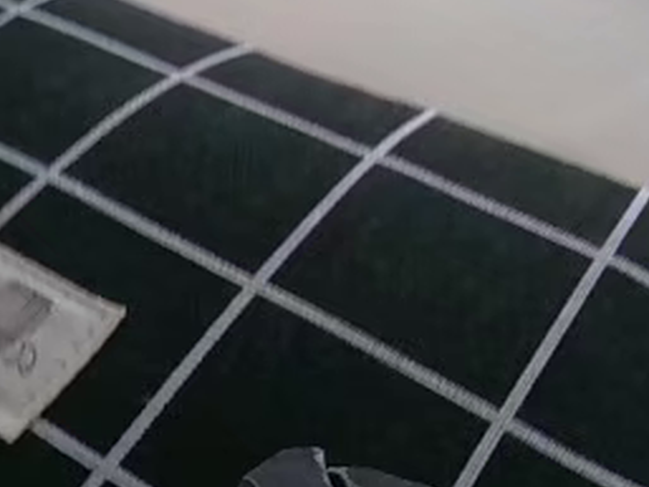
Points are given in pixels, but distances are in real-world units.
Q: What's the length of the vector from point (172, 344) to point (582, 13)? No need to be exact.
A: 137 millimetres.
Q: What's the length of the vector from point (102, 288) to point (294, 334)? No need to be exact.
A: 30 millimetres.
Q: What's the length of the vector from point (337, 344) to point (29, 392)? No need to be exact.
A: 43 millimetres.
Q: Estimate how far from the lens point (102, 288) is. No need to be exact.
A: 146 millimetres.
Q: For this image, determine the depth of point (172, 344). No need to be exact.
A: 139 millimetres.
